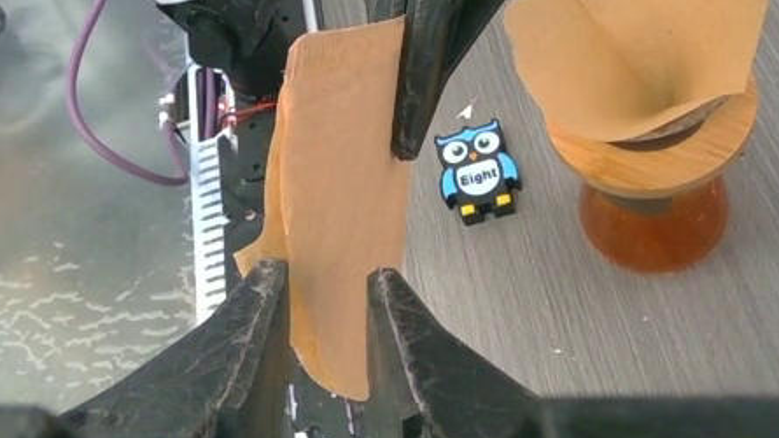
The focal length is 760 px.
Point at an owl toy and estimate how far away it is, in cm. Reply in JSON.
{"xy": [482, 174], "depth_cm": 52.7}
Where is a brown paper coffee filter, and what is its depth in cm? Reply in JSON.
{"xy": [636, 16], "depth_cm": 35.8}
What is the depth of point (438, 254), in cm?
53.2
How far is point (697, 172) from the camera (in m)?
0.351
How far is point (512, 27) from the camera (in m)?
0.324
